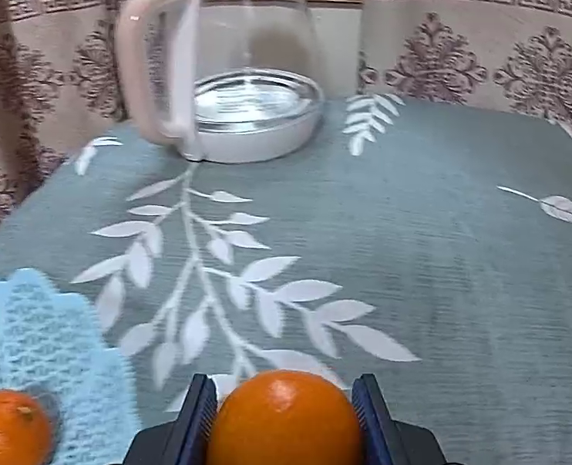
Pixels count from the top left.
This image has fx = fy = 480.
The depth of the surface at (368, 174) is 0.39 m.
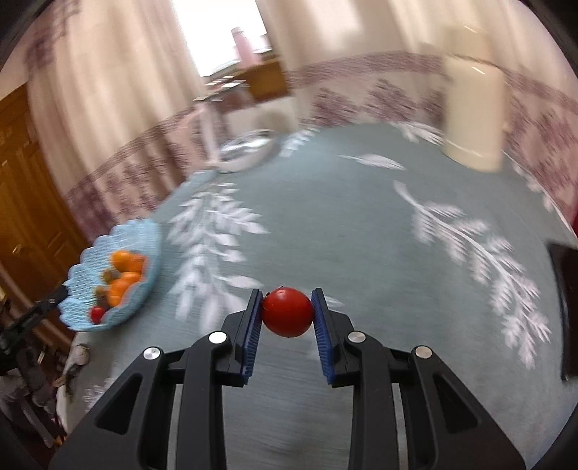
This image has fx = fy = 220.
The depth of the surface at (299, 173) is 0.37 m.
